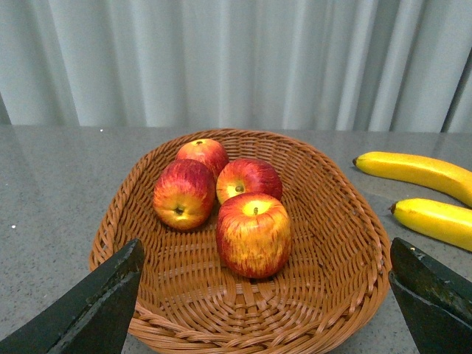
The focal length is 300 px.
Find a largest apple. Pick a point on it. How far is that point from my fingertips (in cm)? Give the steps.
Where the fingertips would meet: at (261, 243), depth: about 10.2 cm
Largest apple: at (252, 234), depth: about 23.8 cm
Ahead = object depth - fingertip depth = 23.8 - 10.2 = 13.6 cm
Right of the fingertips: about 0.5 cm
Down from the fingertips: about 2.2 cm
Total distance = sqrt(ahead^2 + right^2 + down^2) = sqrt(13.6^2 + 0.5^2 + 2.2^2) = 13.8 cm
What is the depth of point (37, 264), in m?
0.293
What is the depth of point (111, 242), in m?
0.231
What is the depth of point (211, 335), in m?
0.167
